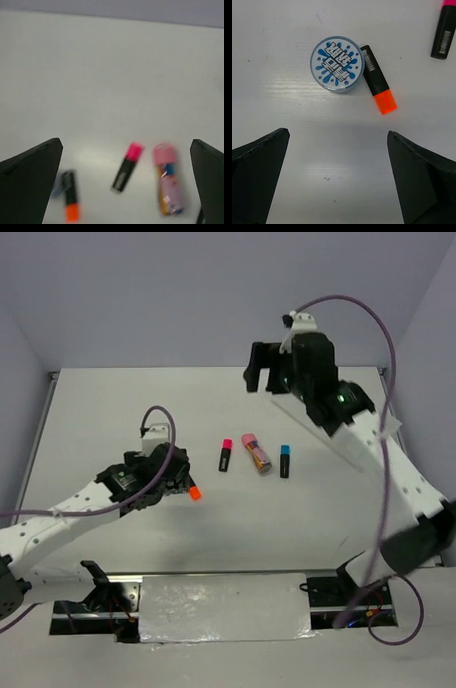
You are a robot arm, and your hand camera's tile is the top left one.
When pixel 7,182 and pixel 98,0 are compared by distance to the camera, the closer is pixel 7,182.
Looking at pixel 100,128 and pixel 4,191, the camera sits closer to pixel 4,191.
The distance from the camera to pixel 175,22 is 524 millimetres.
